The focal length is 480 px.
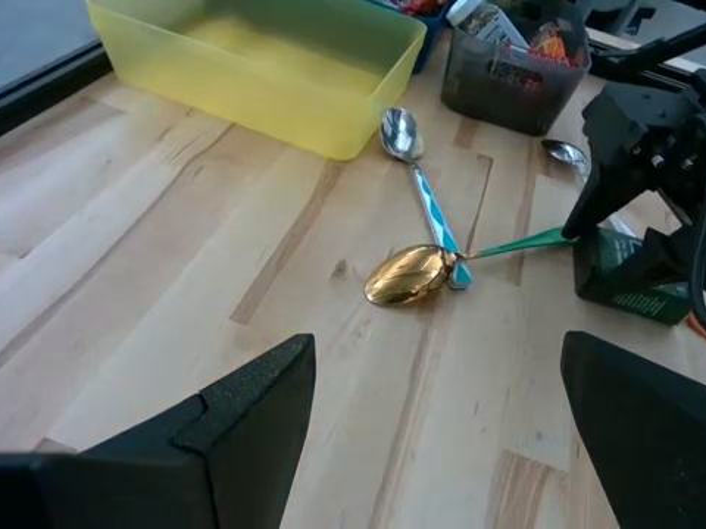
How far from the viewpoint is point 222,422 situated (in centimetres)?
6.7

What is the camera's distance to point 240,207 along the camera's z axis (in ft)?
1.19

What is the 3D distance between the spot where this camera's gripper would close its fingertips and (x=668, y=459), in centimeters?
5.0

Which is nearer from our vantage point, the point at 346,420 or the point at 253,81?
the point at 346,420

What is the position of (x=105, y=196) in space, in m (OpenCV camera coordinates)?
(-0.174, -0.048, 0.353)

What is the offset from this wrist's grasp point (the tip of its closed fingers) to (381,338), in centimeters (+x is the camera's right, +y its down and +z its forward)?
(-0.2, 2.7, 19.4)

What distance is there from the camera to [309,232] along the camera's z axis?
0.36 m

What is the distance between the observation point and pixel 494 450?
0.26 metres

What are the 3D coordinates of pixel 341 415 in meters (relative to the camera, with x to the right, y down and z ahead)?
(-0.006, 0.084, 0.266)

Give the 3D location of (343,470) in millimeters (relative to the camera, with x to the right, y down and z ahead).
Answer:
(-5, 107, 246)

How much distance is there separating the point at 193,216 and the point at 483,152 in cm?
27.4

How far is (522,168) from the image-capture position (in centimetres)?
45.0

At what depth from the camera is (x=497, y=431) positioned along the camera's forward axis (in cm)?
26.9

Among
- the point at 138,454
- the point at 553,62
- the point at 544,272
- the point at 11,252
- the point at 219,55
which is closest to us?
the point at 138,454

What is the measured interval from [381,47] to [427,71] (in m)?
0.07

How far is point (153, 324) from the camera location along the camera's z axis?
29.0 cm

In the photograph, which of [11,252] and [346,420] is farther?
[11,252]

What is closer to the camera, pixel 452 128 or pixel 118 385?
pixel 118 385

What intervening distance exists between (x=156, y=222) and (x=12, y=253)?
0.08 meters

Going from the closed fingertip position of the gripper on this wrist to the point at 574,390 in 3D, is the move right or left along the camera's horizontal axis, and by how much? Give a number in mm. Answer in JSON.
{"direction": "right", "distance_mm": 26}

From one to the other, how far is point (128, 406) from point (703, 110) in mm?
359

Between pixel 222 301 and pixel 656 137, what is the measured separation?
0.896ft

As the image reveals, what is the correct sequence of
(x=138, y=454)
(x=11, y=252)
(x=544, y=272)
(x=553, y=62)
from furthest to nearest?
(x=553, y=62)
(x=544, y=272)
(x=11, y=252)
(x=138, y=454)

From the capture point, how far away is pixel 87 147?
0.39 meters

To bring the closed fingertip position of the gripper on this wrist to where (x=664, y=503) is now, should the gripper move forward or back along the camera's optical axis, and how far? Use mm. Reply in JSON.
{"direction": "back", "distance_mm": 40}

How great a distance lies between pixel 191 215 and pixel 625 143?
0.945 feet

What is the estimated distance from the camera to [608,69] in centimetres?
61.2
